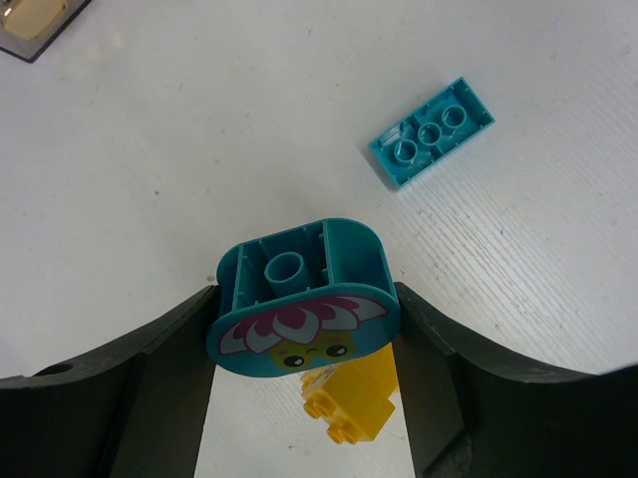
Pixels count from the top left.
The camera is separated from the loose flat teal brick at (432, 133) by 22.5 centimeters.
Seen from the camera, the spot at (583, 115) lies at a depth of 22.5 centimeters.
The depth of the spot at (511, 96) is 23.1 centimeters.
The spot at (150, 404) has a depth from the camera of 8.4 centimeters.
